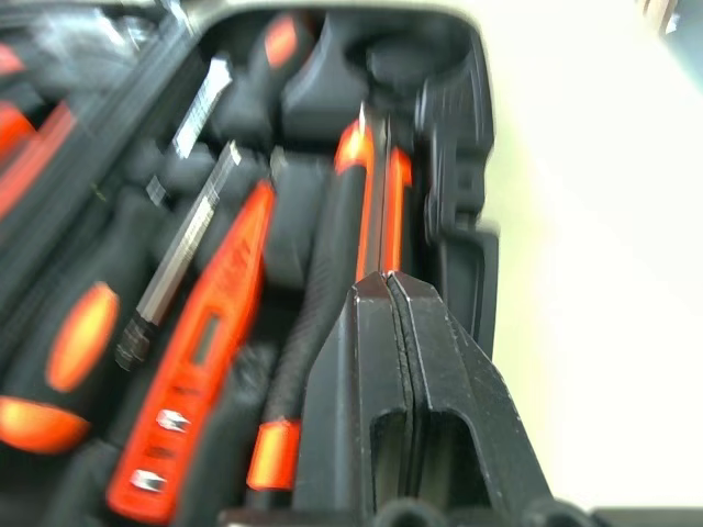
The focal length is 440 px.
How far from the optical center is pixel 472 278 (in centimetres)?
12.9

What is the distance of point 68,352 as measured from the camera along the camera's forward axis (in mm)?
121

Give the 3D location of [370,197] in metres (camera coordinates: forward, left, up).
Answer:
(0.147, -0.007, 0.022)

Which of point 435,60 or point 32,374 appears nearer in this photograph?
point 32,374

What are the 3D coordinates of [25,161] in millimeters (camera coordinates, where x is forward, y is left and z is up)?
(175, 132, 41)

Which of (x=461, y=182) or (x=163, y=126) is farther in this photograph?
(x=163, y=126)

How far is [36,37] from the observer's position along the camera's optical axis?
229mm

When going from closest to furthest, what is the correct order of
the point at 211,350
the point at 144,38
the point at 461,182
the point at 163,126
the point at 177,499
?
the point at 177,499 → the point at 211,350 → the point at 461,182 → the point at 163,126 → the point at 144,38

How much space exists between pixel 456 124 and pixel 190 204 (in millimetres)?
105

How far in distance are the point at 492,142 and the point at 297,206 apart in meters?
0.073

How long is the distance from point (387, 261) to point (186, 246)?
0.228 feet

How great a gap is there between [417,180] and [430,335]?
109 millimetres

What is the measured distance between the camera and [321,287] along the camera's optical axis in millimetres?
130

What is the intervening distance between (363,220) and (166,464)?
0.088 m

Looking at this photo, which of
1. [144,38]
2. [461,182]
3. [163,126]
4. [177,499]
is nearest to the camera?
[177,499]

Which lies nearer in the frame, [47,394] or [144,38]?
[47,394]

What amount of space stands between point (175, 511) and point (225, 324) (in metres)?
0.049

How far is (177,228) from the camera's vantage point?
15.5 centimetres

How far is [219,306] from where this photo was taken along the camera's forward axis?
0.131 metres

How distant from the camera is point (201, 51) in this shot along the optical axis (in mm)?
212

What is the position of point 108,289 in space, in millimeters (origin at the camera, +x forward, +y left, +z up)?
(134, 76, -8)

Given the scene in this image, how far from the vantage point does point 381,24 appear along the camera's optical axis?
0.205 m

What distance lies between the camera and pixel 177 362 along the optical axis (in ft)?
0.397
